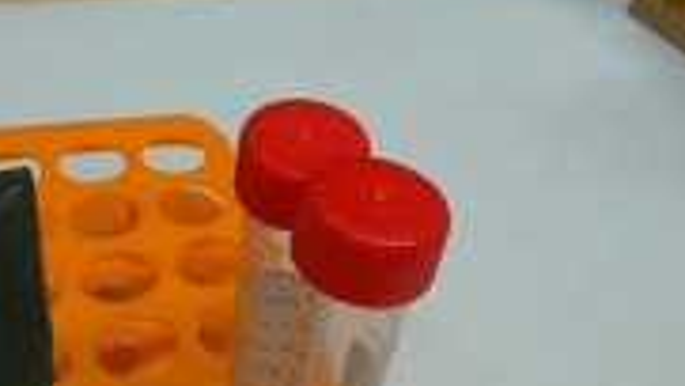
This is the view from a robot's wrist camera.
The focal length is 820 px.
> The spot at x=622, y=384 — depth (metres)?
Looks like 0.259 m.
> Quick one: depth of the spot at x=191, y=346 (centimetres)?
About 18.4 cm.
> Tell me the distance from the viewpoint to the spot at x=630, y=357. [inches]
10.5 in, roughly.
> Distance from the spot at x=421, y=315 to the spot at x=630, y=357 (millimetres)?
My estimate is 70 mm.
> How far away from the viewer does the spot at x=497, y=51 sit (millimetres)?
Approximately 422 mm.
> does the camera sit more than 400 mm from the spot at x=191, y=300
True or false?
False
